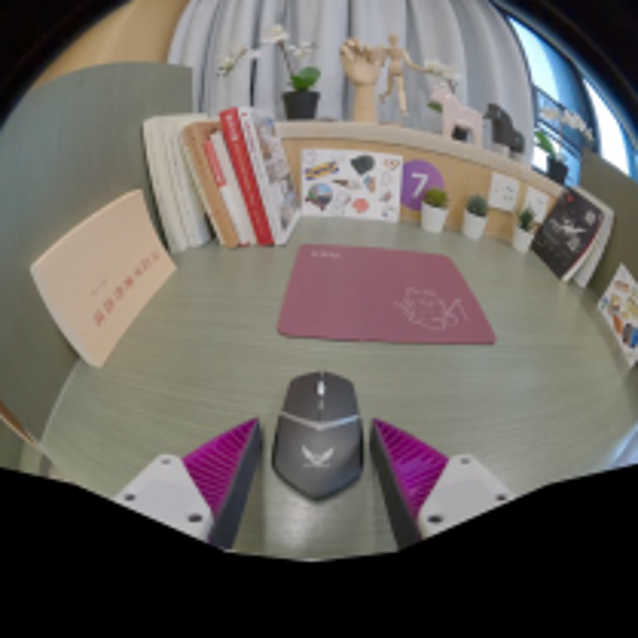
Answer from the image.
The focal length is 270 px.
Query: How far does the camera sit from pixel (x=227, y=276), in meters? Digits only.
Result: 0.370
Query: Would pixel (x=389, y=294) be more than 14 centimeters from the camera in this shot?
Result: Yes.
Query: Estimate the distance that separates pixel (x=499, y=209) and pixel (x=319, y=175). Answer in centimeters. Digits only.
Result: 44.4
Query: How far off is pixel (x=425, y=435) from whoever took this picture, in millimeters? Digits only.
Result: 197
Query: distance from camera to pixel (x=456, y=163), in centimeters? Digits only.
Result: 45.5
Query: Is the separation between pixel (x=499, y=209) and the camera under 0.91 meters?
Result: Yes.
